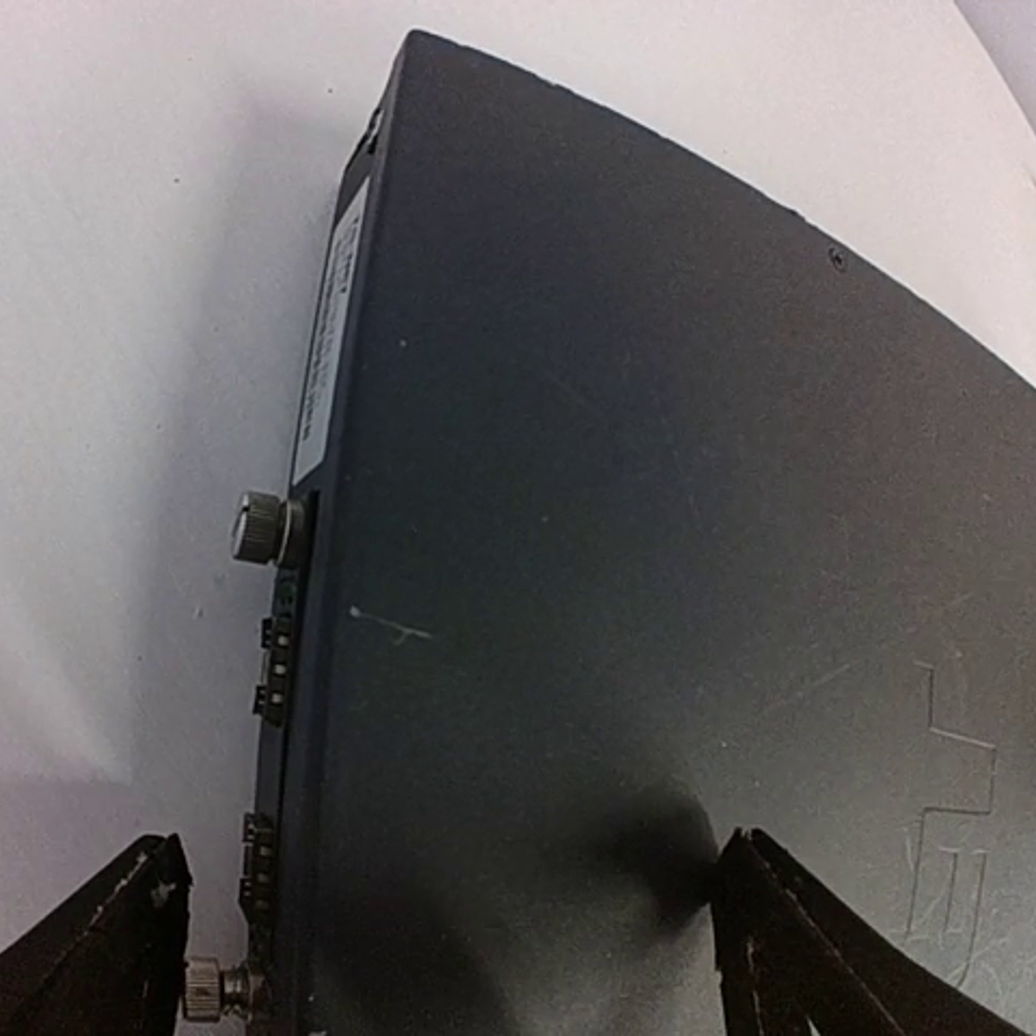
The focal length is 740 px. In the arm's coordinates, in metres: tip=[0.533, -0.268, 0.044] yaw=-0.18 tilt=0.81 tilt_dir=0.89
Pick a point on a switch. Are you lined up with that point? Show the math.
Switch: pixel (689, 540)
Going straight down, the gripper lands at: (450, 885)
Offset right in the image ~ 0.031 m
Offset up in the image ~ 0.048 m
Image right, in the arm's axes = (cos(yaw), sin(yaw)) = (cos(-0.18), sin(-0.18)) = (0.984, -0.179)
Image up, in the arm's axes = (-sin(yaw), cos(yaw)) = (0.179, 0.984)
Move = offset right * image right + offset up * image up = 0.031 * (0.984, -0.179) + 0.048 * (0.179, 0.984) = (0.039, 0.042) m
New position = tip + move = (0.533, -0.268) + (0.039, 0.042) = (0.572, -0.226) m
Length of the move = sqrt(0.039**2 + 0.042**2) = 0.057 m
Lined up (within 0.02 m)? 0.057 >= 0.02, so no
